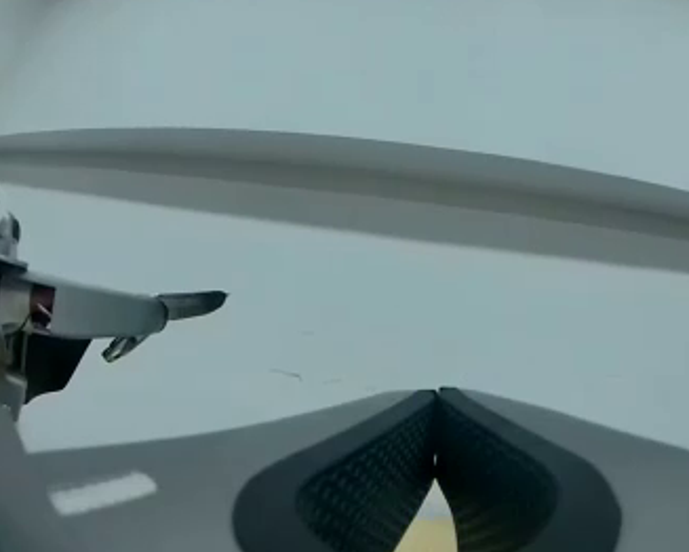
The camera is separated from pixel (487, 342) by 64 cm.
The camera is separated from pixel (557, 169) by 53 cm.
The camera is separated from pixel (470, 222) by 69 cm.
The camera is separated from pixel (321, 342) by 72 cm.
